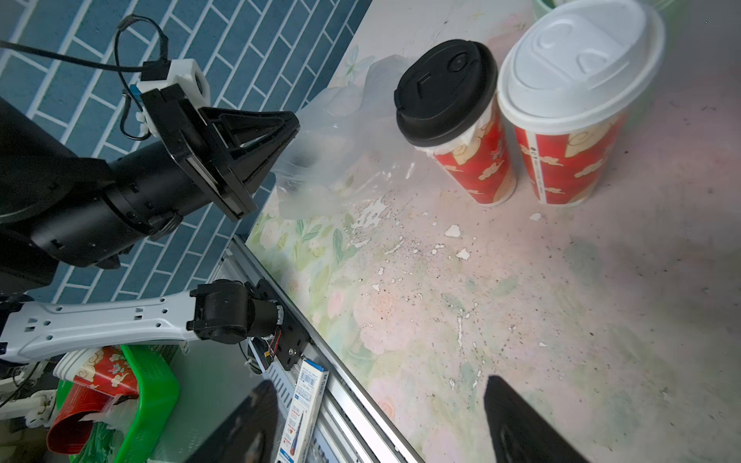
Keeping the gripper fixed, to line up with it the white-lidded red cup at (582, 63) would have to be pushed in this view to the left.
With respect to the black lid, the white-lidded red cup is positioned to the right in the frame.
